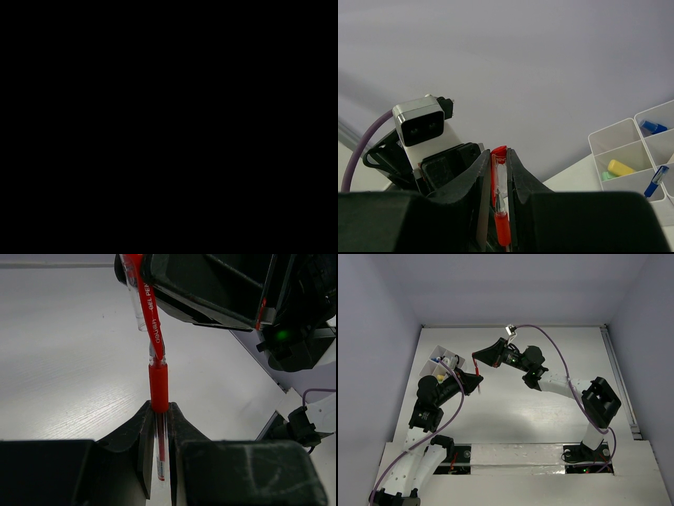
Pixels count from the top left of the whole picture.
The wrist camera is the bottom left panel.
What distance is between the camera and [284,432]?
54.8 centimetres

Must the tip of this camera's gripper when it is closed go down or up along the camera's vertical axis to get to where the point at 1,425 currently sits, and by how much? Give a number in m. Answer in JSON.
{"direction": "down", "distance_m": 0.050}

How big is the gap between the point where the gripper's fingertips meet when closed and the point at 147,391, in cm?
33.2

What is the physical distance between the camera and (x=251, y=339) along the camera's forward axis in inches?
32.21

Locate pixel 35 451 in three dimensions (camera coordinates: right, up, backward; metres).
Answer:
(-0.022, -0.011, -0.033)

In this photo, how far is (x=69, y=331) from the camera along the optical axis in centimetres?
46.6

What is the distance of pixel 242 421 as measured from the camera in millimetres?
575

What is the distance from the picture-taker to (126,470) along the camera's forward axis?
0.06 m

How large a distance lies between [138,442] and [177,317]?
0.312 feet

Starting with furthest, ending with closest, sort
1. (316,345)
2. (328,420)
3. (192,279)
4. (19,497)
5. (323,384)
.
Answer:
(323,384)
(328,420)
(316,345)
(192,279)
(19,497)

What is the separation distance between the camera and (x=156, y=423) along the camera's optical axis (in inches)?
5.11

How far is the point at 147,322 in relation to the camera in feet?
0.31

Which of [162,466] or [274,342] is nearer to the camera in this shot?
[162,466]

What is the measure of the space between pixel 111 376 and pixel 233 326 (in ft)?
1.20

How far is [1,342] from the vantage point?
1.260ft

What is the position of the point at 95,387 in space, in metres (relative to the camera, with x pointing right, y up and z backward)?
(-0.154, -0.008, -0.425)

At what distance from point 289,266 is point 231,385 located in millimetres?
527

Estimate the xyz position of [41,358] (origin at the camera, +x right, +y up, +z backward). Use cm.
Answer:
(-25.3, 4.9, -40.4)

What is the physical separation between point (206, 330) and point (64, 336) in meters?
0.47

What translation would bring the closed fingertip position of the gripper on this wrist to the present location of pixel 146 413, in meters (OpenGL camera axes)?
(-0.007, -0.001, 0.034)

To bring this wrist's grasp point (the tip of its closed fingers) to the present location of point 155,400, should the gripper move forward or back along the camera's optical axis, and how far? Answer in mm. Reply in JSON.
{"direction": "back", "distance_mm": 28}

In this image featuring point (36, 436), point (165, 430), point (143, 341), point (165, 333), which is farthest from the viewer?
point (165, 333)

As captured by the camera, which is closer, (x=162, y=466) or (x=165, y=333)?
(x=162, y=466)

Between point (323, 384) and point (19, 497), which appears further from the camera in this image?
point (323, 384)

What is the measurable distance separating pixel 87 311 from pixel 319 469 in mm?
801

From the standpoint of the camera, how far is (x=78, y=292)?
1.782 ft

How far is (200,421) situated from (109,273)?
0.54 meters
